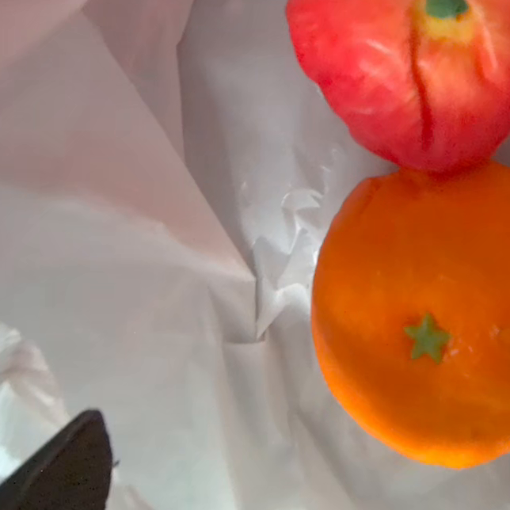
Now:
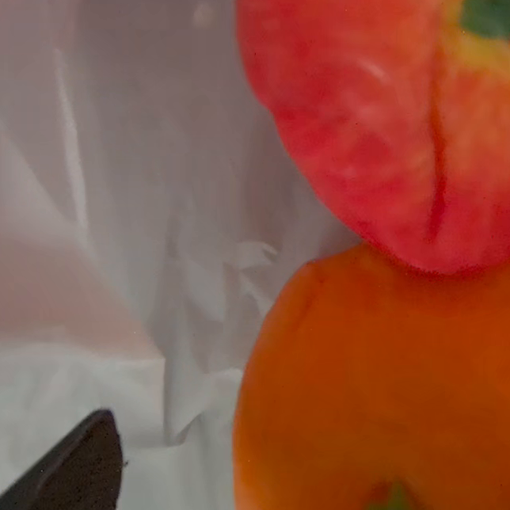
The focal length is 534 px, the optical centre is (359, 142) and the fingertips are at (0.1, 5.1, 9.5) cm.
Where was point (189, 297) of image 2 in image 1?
[262, 234]
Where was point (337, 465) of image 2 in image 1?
[384, 302]
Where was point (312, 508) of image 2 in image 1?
[368, 332]
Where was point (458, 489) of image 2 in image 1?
[466, 315]
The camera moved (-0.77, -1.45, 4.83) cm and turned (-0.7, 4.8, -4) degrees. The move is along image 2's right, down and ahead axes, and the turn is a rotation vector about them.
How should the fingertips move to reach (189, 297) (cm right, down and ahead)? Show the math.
Match in image 1: (262, 234)
Lens distortion: small
With the camera's turn undone = (262, 234) rotated by (0.7, -4.8, 4) degrees = (209, 220)
Disparity in y = 220 - 297 = -77 px
Pixels from centre = 220 - 142 = 78 px
Depth = (focal length · move down - pixels from centre · move ahead) / disparity = (534 · (-1.45) - 78 · 4.83) / (-77) = (-774.3 - 376.74) / (-77) = -1151.04 / (-77) = 14.9 cm
Right of the camera ≈ -4.8 cm
Down from the camera ≈ 4.0 cm
From the fingertips = (right, down, depth) - fingertips = (-4.8, 4.0, 14.9) - (0.1, 5.1, 9.5) = (-4.9, -1.1, 5.4) cm
Between the fingers? no
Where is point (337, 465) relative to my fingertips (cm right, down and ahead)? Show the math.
Match in image 1: (384, 302)
Lens distortion: small
With the camera's turn undone = (384, 302) rotated by (0.7, -4.8, 4) degrees = (328, 295)
Disparity in y = 295 - 465 = -170 px
Pixels from centre = 295 - 142 = 153 px
Depth = (focal length · move down - pixels from centre · move ahead) / disparity = (534 · (-1.45) - 153 · 4.83) / (-170) = (-774.3 - 738.99) / (-170) = -1513.29 / (-170) = 8.9 cm
Right of the camera ≈ -0.4 cm
Down from the camera ≈ 5.0 cm
From the fingertips = (right, down, depth) - fingertips = (-0.4, 5.0, 8.9) - (0.1, 5.1, 9.5) = (-0.5, -0.1, -0.6) cm
Between the fingers? yes
